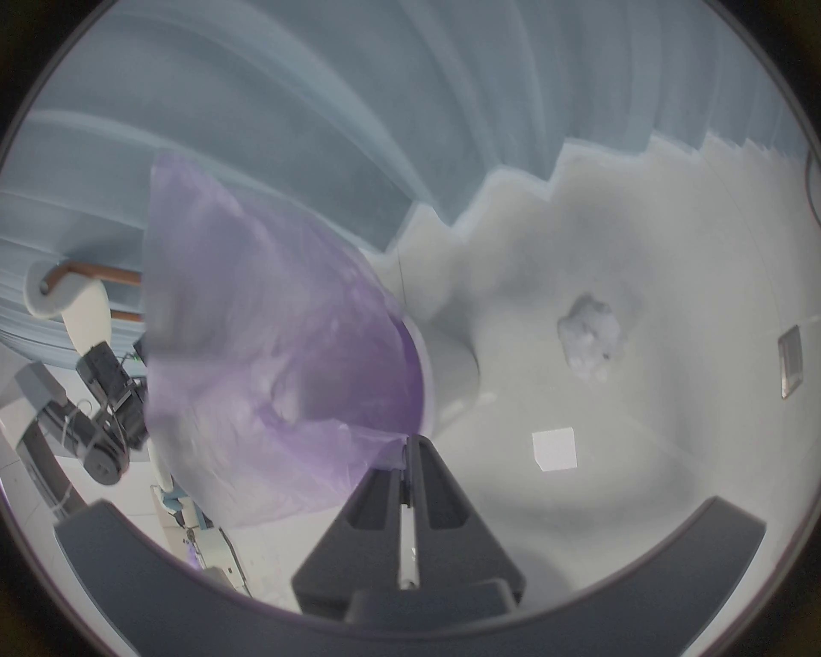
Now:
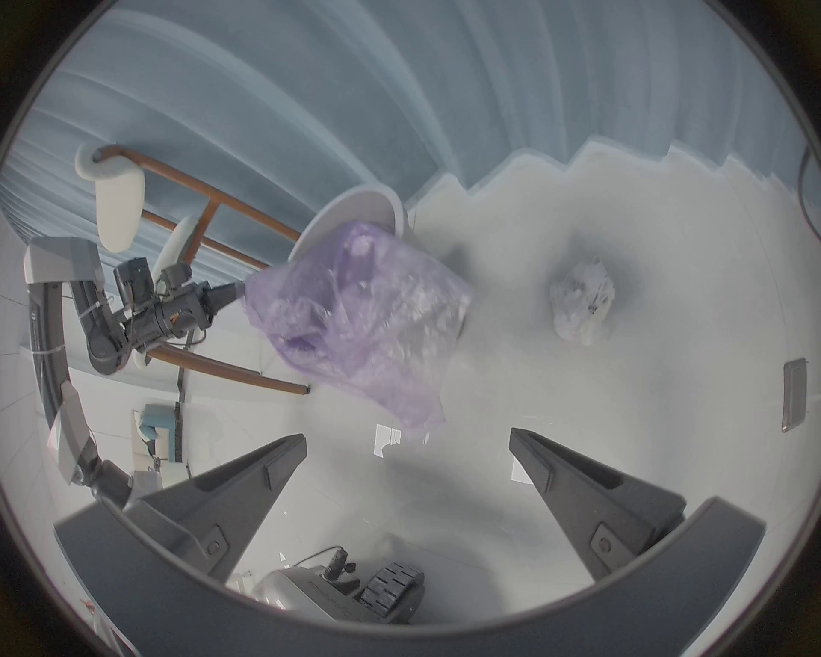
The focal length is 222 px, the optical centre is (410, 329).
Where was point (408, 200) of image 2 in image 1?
[389, 243]
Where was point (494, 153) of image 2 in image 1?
[472, 181]
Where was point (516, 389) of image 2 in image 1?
[542, 428]
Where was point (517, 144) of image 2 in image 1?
[491, 163]
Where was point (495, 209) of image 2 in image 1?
[484, 242]
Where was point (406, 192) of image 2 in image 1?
[386, 238]
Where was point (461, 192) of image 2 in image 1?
[442, 227]
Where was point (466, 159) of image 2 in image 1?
[446, 198]
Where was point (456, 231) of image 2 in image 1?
[447, 273]
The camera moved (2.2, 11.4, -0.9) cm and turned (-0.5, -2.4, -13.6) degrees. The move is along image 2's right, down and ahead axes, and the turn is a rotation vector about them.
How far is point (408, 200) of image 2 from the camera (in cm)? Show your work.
Same point in image 1: (389, 243)
Lens distortion: too large to triangulate
Estimated depth ≈ 50.6 cm
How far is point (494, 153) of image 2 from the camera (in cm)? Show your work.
Same point in image 1: (472, 181)
Lens distortion: too large to triangulate
Estimated depth ≈ 36.0 cm
